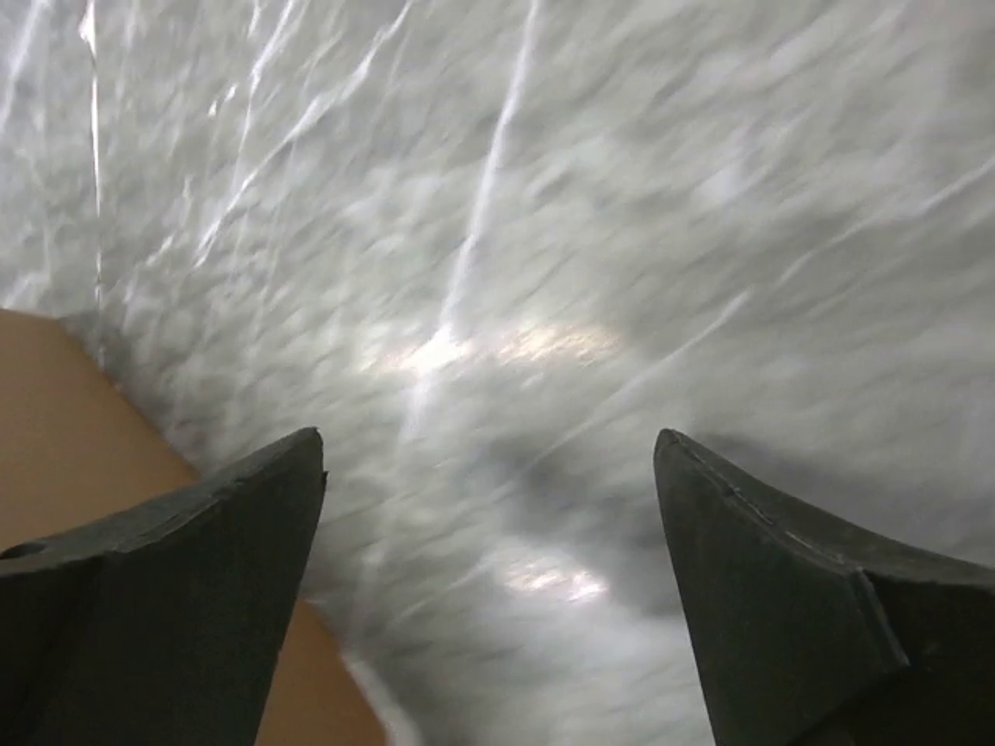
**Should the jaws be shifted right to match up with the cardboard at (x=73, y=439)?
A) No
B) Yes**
A)

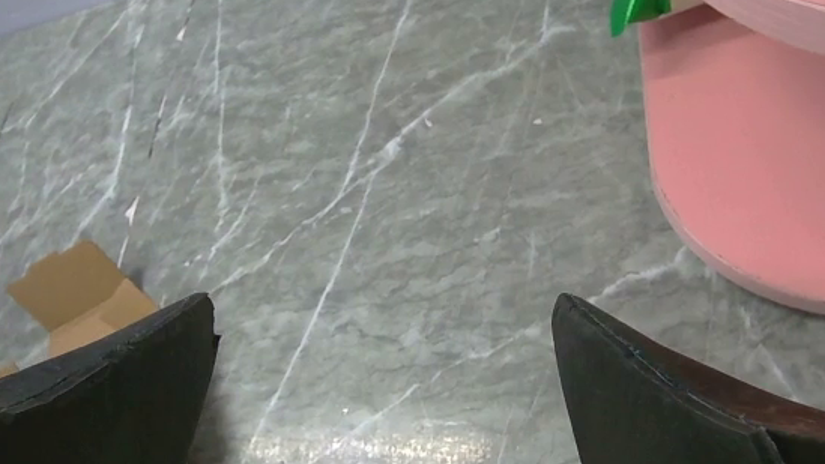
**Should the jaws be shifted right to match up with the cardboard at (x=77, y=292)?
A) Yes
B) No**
B)

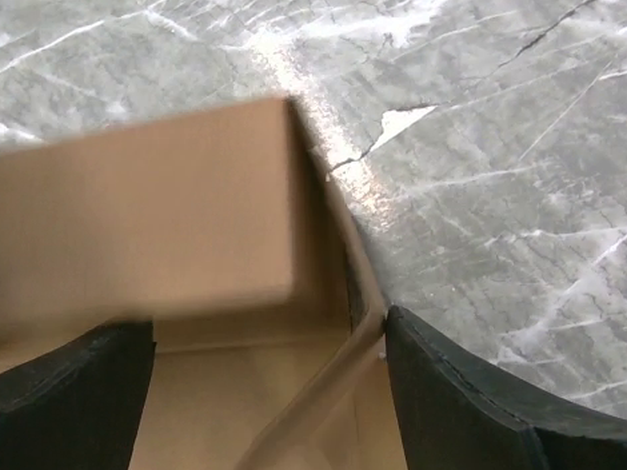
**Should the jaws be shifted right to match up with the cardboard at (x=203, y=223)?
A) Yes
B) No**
B)

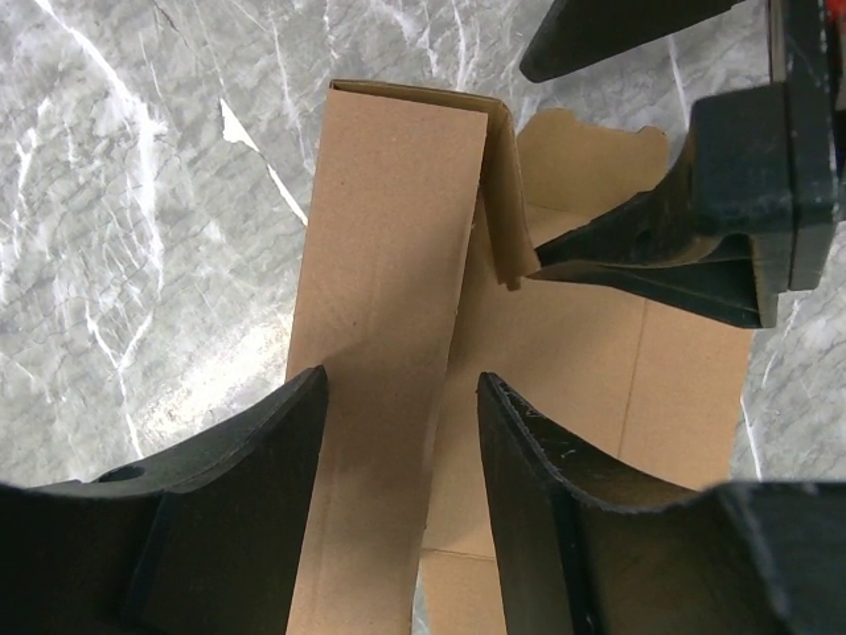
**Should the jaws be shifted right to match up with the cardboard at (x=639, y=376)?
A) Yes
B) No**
A)

